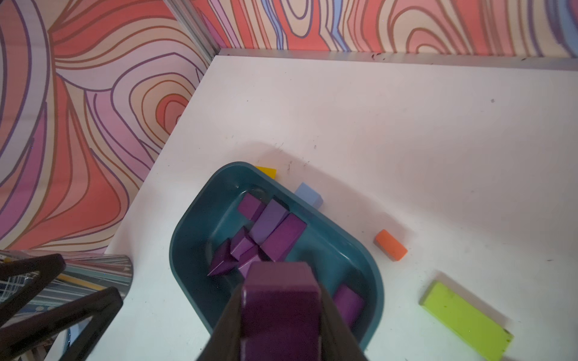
The lime-green block at (480, 332) sits eighteen centimetres from the camera.
A grasp on the purple cube at (280, 242) requires a jaw opening of about three centimetres.
The longest measurement of the purple cube at (280, 242) is around six centimetres.
Depth comparison of the purple cube at (280, 242) and the orange block at (386, 241): the farther is the purple cube.
